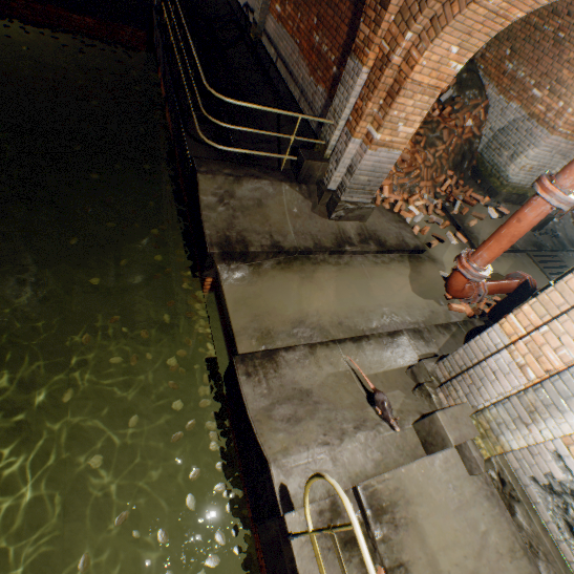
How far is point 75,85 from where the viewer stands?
34.8 feet

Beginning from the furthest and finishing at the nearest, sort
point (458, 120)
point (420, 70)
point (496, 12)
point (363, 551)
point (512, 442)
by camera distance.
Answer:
1. point (458, 120)
2. point (420, 70)
3. point (496, 12)
4. point (512, 442)
5. point (363, 551)

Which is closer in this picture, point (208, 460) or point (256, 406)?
point (256, 406)

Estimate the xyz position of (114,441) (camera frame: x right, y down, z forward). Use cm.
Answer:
(-365, 329, 738)

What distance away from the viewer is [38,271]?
9.47m

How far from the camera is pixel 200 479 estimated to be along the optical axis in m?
6.79

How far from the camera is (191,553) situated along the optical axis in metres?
6.28

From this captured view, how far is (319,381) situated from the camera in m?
4.11

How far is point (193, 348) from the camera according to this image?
24.5 ft

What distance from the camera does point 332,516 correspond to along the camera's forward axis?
3.24 metres

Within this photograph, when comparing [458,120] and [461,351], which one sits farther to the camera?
[458,120]

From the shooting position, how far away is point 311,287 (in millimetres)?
5253

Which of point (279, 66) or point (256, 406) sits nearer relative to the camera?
point (256, 406)

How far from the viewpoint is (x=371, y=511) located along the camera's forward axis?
3.27m

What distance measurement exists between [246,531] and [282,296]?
3064mm

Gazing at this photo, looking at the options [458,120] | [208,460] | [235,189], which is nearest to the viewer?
[235,189]

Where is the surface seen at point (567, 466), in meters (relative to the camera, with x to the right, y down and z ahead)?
(2.52, 1.61, 2.90)

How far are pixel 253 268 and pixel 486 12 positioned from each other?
4.26 meters

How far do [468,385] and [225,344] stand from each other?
3504mm

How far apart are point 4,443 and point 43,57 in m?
10.1

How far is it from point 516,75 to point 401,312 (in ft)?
22.6

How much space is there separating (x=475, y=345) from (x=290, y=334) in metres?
2.34

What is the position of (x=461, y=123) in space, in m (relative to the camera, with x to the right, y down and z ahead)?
(4.54, -4.26, 8.48)
